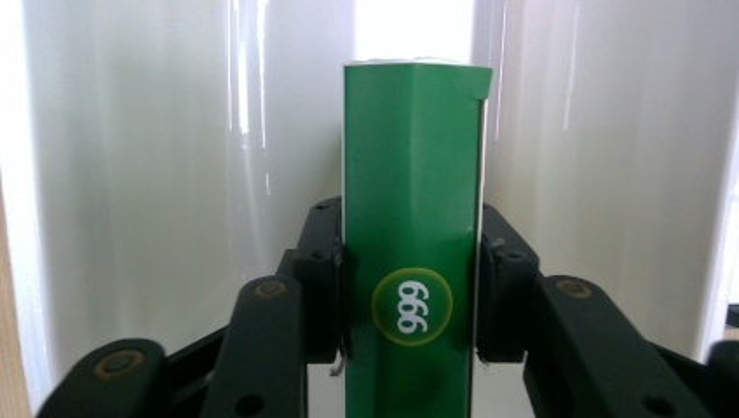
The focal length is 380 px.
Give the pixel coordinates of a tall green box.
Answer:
(410, 175)

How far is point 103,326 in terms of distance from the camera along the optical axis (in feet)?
0.708

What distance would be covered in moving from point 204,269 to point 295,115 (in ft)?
0.331

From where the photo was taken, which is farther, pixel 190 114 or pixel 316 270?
pixel 190 114

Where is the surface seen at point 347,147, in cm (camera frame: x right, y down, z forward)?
(-0.4, -1.3, 8.0)

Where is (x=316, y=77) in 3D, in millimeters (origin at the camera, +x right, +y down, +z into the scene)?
(-28, -71, 205)

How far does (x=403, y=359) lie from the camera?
8.3 centimetres

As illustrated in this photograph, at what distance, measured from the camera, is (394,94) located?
75 mm

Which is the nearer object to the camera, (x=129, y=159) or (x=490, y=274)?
(x=490, y=274)

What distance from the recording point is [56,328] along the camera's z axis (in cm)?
21.2

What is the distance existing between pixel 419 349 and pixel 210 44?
187 mm

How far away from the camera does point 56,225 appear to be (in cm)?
20.4

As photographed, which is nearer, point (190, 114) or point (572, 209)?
point (190, 114)

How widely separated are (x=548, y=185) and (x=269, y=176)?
6.25 inches

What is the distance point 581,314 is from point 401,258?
3.4cm

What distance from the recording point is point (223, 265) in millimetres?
216

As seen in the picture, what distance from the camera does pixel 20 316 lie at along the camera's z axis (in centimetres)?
21.0

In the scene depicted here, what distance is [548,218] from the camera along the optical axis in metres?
0.221
